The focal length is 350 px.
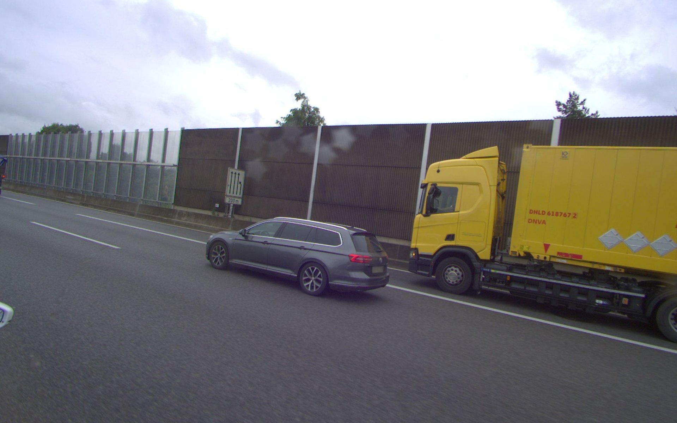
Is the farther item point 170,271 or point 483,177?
point 483,177

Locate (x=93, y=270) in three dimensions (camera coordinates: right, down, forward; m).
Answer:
(-4.52, 0.88, 6.37)

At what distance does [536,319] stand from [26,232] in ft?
43.7

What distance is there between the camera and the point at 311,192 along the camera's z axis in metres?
18.9

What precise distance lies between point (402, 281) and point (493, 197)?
14.7ft

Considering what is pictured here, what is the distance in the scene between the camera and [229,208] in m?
21.9

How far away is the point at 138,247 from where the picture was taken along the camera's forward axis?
9.95 m

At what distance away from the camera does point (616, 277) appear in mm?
9089

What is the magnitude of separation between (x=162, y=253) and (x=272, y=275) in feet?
13.2

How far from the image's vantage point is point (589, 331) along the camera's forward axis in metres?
7.16

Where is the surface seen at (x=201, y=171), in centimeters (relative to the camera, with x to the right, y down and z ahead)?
(-938, -319, 2349)

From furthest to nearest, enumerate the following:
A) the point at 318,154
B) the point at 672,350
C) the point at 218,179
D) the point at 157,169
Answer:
the point at 157,169
the point at 218,179
the point at 318,154
the point at 672,350

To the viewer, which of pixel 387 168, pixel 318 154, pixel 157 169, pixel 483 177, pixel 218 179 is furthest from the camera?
pixel 157 169

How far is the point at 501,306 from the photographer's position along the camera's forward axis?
866cm

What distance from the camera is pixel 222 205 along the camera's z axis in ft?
73.0

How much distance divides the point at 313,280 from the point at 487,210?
520 cm

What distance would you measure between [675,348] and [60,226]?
1779 centimetres

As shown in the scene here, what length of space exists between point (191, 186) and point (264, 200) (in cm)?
683

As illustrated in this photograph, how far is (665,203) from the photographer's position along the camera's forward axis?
7403 mm

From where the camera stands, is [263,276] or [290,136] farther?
[290,136]

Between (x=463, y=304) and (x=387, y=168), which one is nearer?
(x=463, y=304)

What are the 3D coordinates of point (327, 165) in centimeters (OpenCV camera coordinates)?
(-64, -281, 1839)

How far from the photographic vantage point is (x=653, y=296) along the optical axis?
24.4ft
